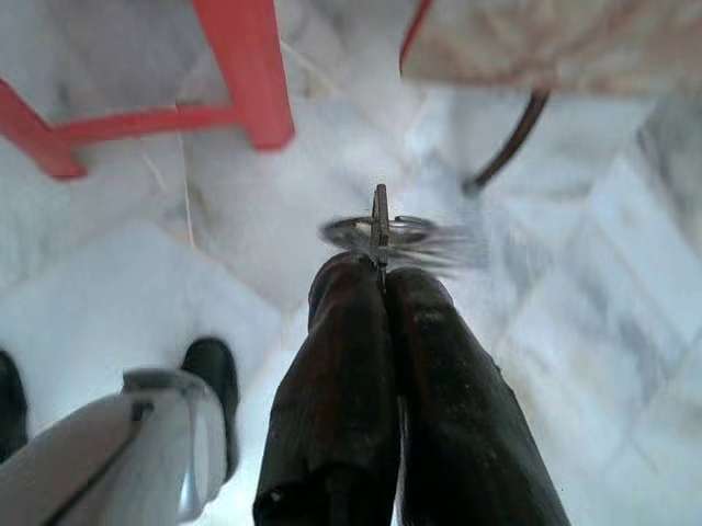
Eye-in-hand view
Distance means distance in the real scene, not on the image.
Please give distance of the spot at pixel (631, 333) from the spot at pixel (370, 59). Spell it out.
Sixty-two centimetres

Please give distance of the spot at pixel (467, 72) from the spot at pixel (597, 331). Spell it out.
Fifty-three centimetres

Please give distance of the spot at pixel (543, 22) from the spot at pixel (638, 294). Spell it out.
Fifty-nine centimetres

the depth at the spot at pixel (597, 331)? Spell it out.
Seventy-two centimetres

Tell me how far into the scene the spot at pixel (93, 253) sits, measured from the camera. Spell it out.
Sixty centimetres

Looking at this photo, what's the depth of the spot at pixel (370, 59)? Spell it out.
Sixty-eight centimetres

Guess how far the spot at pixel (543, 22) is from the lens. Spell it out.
Thirty-two centimetres

